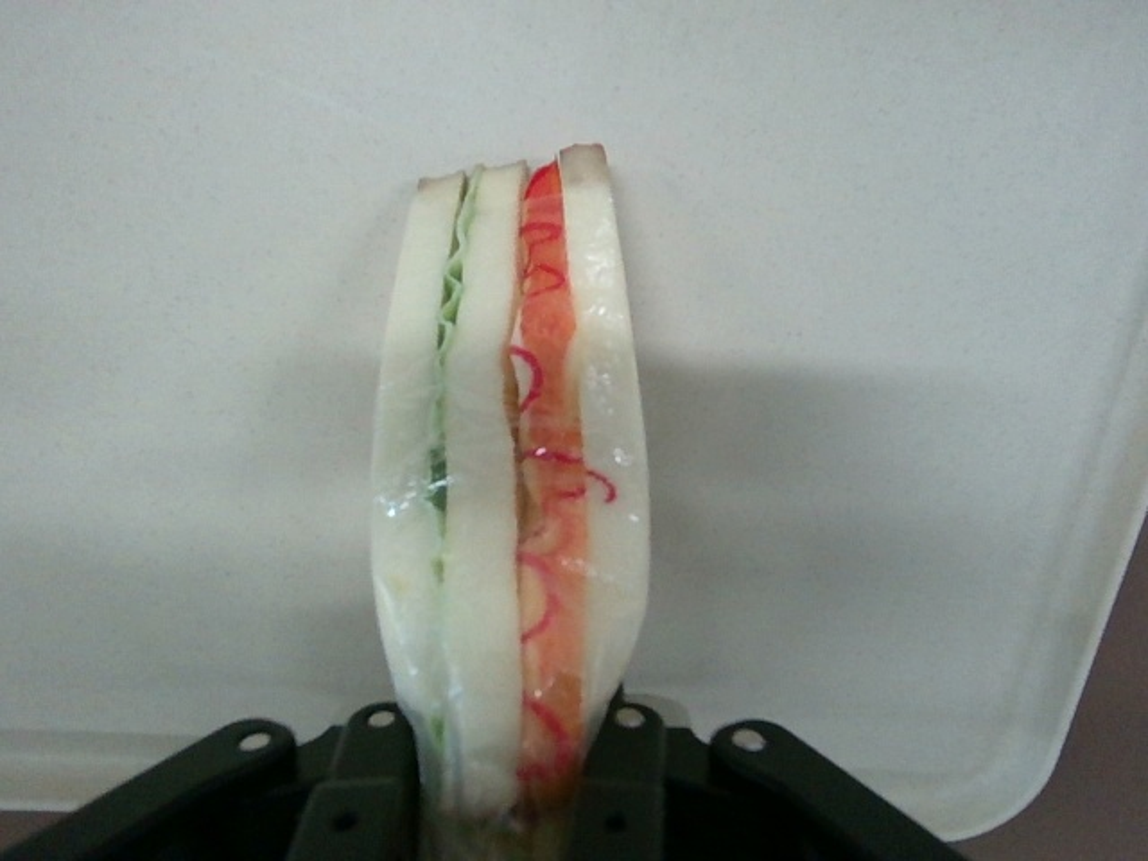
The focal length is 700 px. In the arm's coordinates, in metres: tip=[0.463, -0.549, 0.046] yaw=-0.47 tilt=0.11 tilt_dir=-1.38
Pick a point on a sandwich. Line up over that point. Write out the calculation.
Sandwich: at (510, 485)
Going straight down, the gripper lands at: (527, 662)
Offset right in the picture ≈ -0.001 m
Offset up in the picture ≈ 0.055 m
Picture right, in the arm's axes = (cos(yaw), sin(yaw)) = (cos(-0.47), sin(-0.47)) = (0.892, -0.453)
Picture up, in the arm's axes = (-sin(yaw), cos(yaw)) = (0.453, 0.892)
Move = offset right × picture right + offset up × picture up = -0.001 × (0.892, -0.453) + 0.055 × (0.453, 0.892) = (0.024, 0.050) m
Goal = tip + move = (0.463, -0.549) + (0.024, 0.050) = (0.487, -0.499) m
Distance to move = √(0.024² + 0.050²) = 0.055 m
Lined up before the move (within 0.02 m)? 0.055 ≥ 0.02, so no
